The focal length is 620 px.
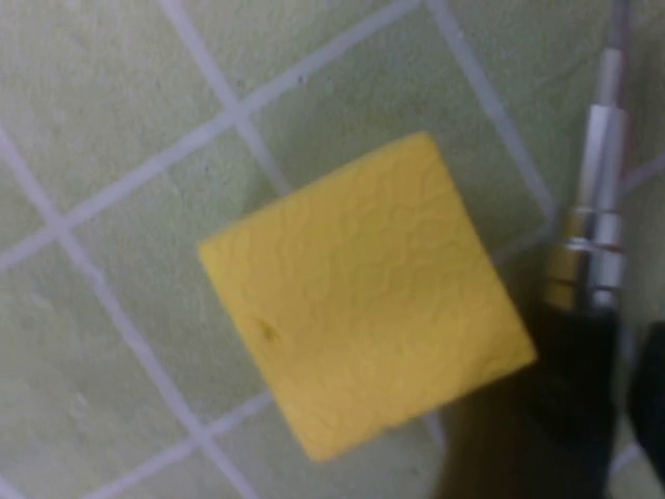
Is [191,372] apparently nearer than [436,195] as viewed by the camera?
No

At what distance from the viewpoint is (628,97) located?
111mm

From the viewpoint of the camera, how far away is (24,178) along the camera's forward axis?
0.377 feet

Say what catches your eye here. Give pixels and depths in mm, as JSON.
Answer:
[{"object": "yellow block", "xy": [364, 323], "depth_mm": 82}]

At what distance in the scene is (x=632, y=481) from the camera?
12.5 centimetres

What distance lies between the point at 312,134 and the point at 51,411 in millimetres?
74

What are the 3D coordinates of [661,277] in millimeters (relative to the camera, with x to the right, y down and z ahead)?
(63, 4, 117)

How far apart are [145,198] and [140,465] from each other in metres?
0.054

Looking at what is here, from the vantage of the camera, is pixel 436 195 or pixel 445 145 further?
pixel 445 145

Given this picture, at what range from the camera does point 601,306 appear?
0.104 metres

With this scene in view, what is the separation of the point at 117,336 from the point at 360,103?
0.063 meters

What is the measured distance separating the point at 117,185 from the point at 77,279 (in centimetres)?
2.0

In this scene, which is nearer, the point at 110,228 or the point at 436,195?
the point at 436,195

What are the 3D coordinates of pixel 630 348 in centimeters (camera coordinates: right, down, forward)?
(5.8, 1.7, 11.9)

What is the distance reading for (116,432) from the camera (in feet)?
0.408

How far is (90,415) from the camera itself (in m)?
0.124

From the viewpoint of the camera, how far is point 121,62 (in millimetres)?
111

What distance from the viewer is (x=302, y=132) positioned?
0.113m
